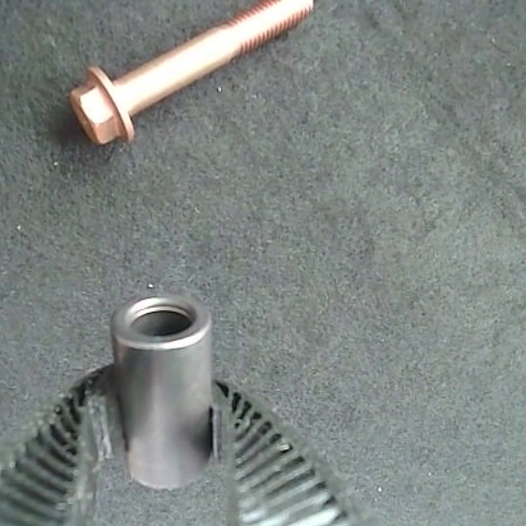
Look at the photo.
From end to end, how long is the sleeve in centimetres? Number only. 4.0
Quick check: width of the sleeve in centimetres? Number only. 1.8
How far is the loose bolt at (185, 64) away from the sleeve at (161, 370) in centimetres? Number only. 9.5
Please tell me the depth of the black worktop as seen from the camera. In centimetres, please. Number only. 19.9
Depth reading at the sleeve in centimetres? Number only. 10.6
